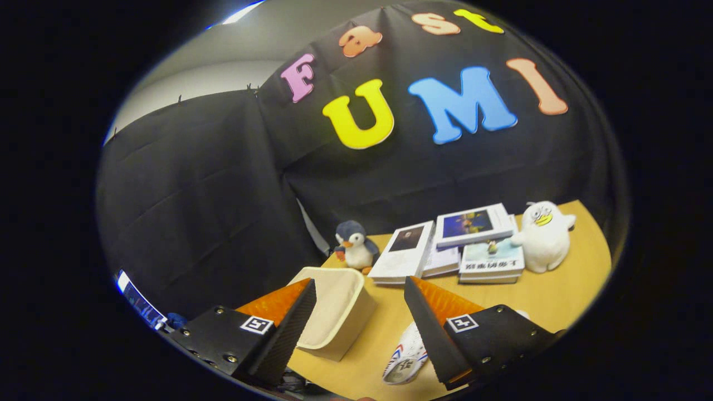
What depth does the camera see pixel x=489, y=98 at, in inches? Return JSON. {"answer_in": 16.6}
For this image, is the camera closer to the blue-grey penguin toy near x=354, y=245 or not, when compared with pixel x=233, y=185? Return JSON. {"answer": true}
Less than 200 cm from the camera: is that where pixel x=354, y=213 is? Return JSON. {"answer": true}
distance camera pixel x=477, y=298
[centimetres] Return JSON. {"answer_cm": 34.4}
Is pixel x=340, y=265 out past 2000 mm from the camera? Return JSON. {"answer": false}
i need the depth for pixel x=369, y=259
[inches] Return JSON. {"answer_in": 25.6}
